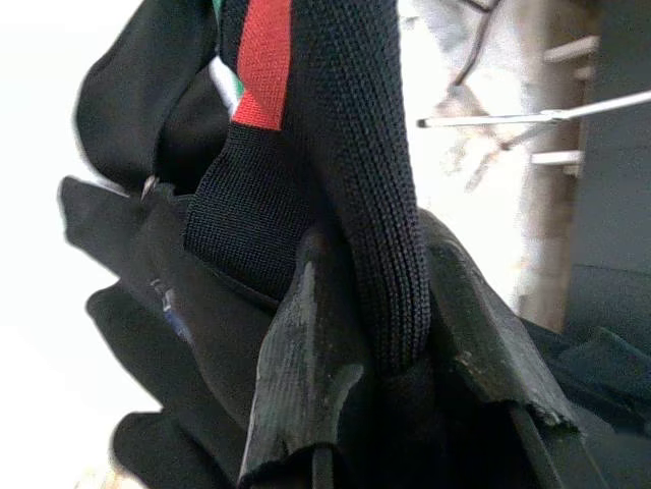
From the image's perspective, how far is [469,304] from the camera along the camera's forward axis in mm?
59

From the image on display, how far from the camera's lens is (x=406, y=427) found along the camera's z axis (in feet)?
0.198

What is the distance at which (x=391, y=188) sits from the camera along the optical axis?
59mm

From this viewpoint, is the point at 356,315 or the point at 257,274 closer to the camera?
the point at 356,315

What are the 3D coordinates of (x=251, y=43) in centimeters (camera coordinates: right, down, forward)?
(-1.7, -4.3, 8.9)

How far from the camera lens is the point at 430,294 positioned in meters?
0.062

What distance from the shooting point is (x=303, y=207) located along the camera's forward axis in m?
0.102

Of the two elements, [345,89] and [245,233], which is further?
[245,233]

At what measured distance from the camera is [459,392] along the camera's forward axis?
2.16 inches

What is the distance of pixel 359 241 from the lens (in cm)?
6.1

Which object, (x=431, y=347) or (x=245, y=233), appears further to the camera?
(x=245, y=233)

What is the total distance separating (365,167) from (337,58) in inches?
0.62

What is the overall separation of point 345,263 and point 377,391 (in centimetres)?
2.0

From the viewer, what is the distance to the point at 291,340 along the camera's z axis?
0.186ft

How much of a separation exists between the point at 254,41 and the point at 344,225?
5.1cm

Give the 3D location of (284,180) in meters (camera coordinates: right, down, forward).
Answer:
(-0.011, -0.015, 0.103)

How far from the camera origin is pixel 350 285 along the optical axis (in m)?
0.065

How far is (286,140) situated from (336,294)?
0.049 meters

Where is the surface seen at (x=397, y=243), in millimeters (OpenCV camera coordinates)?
(10, 0, 59)
